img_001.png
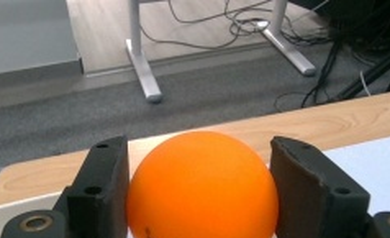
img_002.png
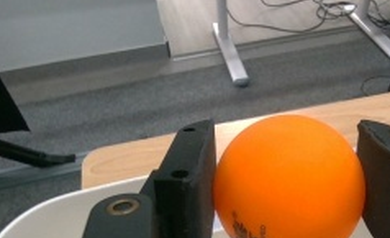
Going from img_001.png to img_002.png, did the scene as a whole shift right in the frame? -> Yes
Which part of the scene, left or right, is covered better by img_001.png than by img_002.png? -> Right
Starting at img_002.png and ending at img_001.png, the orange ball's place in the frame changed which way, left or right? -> Left
